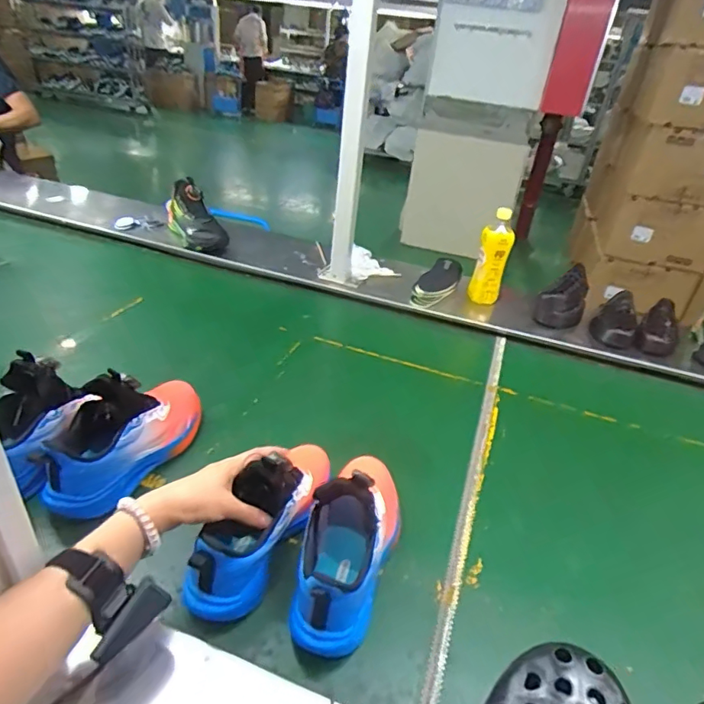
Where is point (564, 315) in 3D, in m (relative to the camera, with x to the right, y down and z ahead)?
(0.489, -0.084, 1.151)

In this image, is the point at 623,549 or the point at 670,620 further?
the point at 623,549

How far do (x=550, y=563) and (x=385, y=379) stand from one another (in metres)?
0.417

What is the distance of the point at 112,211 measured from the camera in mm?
1512

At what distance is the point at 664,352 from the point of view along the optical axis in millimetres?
1063

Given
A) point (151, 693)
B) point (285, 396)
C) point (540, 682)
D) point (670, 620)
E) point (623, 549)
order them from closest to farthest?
point (540, 682) → point (151, 693) → point (670, 620) → point (623, 549) → point (285, 396)

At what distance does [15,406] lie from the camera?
64.6cm

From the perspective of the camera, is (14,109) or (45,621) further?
(14,109)

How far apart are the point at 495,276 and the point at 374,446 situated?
54.3 centimetres

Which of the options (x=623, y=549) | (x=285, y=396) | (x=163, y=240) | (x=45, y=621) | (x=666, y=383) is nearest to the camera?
(x=45, y=621)

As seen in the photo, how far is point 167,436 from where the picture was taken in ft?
2.257

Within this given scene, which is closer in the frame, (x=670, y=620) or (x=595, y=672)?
(x=595, y=672)

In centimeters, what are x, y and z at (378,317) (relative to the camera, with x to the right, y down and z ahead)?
(5.8, -7.7, 110.4)

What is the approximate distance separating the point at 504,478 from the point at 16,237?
145.4 cm

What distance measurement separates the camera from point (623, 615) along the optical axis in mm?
588

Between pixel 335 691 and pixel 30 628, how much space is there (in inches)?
11.05

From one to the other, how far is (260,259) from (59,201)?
728mm

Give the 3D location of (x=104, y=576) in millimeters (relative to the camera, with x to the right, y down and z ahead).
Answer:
(-210, 190, 423)

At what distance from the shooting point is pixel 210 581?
498 millimetres

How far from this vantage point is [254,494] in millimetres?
549

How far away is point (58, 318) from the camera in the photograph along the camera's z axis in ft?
3.332

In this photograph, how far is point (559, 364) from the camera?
103.3cm

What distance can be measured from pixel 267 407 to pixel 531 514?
0.439m
